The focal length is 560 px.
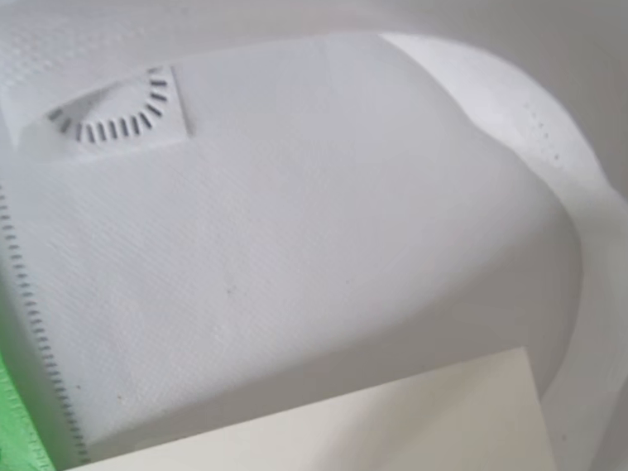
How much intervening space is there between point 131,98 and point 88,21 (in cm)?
1.4

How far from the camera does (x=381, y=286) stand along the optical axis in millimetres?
121

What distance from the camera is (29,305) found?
0.405 feet

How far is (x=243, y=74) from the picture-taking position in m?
0.12

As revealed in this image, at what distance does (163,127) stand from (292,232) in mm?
31

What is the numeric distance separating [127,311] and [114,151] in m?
0.03

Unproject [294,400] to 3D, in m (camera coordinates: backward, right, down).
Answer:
(-0.123, -0.004, 0.035)

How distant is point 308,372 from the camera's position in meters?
0.12

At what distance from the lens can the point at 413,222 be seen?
12.0 centimetres

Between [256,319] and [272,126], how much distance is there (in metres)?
0.04

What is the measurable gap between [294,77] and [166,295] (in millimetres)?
49

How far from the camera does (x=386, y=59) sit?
0.386ft

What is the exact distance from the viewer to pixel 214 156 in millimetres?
119

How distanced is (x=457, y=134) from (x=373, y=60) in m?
0.02

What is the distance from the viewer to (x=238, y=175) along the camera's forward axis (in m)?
0.12

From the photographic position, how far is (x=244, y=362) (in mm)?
122

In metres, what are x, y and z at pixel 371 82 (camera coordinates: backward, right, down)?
(-0.118, 0.013, -0.028)

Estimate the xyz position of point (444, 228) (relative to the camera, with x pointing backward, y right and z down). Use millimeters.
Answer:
(-120, 29, -1)
